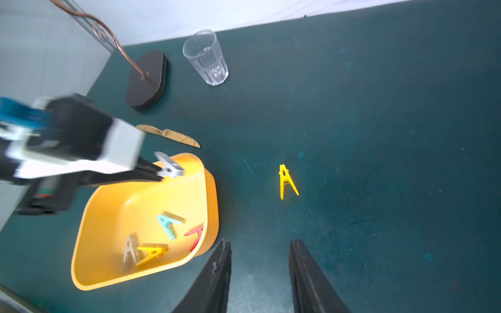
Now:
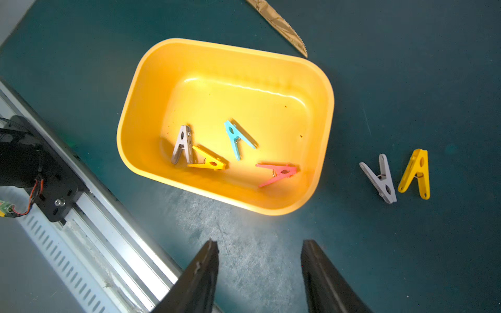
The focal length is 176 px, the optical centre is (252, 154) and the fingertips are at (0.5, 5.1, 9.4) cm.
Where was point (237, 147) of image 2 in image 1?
[171, 229]
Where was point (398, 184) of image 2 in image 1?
[280, 194]
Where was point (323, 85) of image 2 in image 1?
[196, 161]
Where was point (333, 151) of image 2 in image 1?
[234, 195]
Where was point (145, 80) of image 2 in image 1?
[92, 218]
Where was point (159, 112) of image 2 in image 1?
[110, 236]
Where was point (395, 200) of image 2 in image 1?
[282, 206]
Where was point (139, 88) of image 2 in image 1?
[87, 226]
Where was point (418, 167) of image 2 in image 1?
[283, 177]
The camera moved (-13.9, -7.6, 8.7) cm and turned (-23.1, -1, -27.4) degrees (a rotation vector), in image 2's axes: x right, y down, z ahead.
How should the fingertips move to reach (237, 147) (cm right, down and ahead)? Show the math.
Same point in image 1: (171, 229)
Lens distortion: small
Without the rotation = (171, 229) rotated by (23.1, 1, 27.4) degrees = (170, 114)
Disparity in x = 170 − 237 = -67 px
Pixels from centre = 170 − 252 = -82 px
Depth = (focal length × move right − pixels from centre × move ahead) / disparity = (176 × (-13.9) − (-82) × 8.7) / (-67) = (-2446.4 − (-713.4)) / (-67) = -1733 / (-67) = 25.9 cm
Right of the camera = (x − centre x) × depth / focal length = (237 − 252) × 25.9 / 176 = -2.2 cm
Down from the camera = (y − centre y) × depth / focal length = (147 − 154) × 25.9 / 176 = -1.0 cm
From the fingertips = (right, down, depth) − fingertips = (-2.2, -1.0, 25.9) − (0.5, 5.1, 9.4) = (-2.7, -6.1, 16.5) cm
Between the fingers? no
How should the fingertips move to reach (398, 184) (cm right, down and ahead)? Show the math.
Same point in image 1: (280, 194)
Lens distortion: small
Without the rotation = (280, 194) rotated by (23.1, 1, 27.4) degrees = (278, 134)
Disparity in x = 278 − 398 = -120 px
Pixels from centre = 278 − 252 = 26 px
Depth = (focal length × move right − pixels from centre × move ahead) / disparity = (176 × (-13.9) − 26 × 8.7) / (-120) = (-2446.4 − 226.2) / (-120) = -2672.6 / (-120) = 22.3 cm
Right of the camera ≈ 18.6 cm
Down from the camera ≈ 3.6 cm
From the fingertips = (right, down, depth) − fingertips = (18.6, 3.6, 22.3) − (0.5, 5.1, 9.4) = (18.1, -1.5, 12.9) cm
Between the fingers? no
